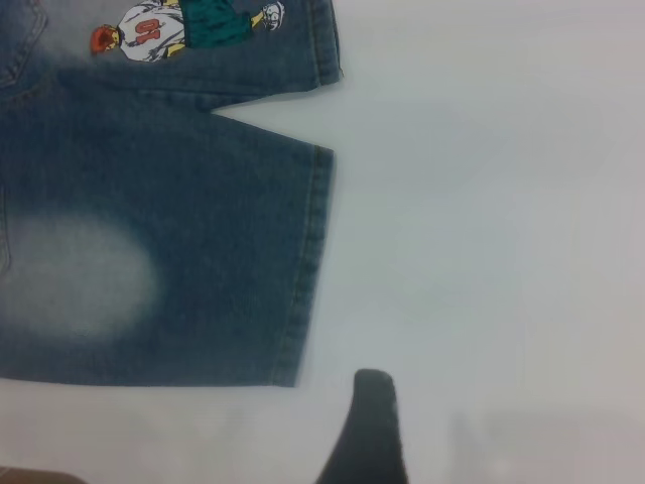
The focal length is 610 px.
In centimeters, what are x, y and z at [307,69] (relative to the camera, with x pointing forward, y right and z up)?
(49.5, -0.7, 14.4)

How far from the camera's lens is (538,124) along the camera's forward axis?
0.458 m

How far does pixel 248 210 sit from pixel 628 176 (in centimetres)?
27.8

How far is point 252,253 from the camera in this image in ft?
1.522

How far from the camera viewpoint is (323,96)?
19.09 inches

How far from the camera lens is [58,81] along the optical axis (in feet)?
1.699

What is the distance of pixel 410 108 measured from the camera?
0.473 meters

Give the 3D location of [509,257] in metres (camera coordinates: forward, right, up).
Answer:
(0.437, 0.136, -0.007)

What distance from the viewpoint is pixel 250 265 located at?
1.515 ft

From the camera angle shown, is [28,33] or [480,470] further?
[28,33]

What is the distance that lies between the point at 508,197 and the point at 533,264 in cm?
5.2

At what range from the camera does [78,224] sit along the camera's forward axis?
48.6cm

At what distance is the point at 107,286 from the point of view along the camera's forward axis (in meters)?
0.469

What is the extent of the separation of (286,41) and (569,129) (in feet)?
0.759

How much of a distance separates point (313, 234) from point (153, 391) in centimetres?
16.4

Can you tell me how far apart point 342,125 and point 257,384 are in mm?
206

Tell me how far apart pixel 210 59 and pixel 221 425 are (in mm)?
292

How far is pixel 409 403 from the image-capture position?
0.107 meters

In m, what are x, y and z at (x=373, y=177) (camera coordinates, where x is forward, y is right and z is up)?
(0.462, 0.043, 0.053)
